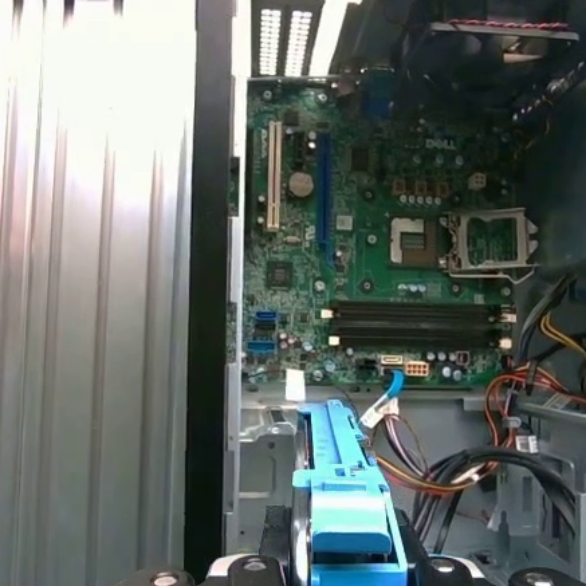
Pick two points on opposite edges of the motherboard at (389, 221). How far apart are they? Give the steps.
Physical size ~ 21.5 cm
Edges: (385, 381), (393, 119)
Size in pixels = sqrt((393 - 385)**2 + (381 - 119)**2) = 262 px
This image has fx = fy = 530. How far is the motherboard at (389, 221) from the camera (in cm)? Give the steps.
Depth = focal length * physical size / size in pixels = 530 * 21.5 / 262 = 43.5 cm
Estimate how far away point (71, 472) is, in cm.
42.3
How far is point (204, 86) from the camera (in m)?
0.27
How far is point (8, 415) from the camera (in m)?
0.42
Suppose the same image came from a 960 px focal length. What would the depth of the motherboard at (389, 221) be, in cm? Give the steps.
Depth = focal length * physical size / size in pixels = 960 * 21.5 / 262 = 78.8 cm
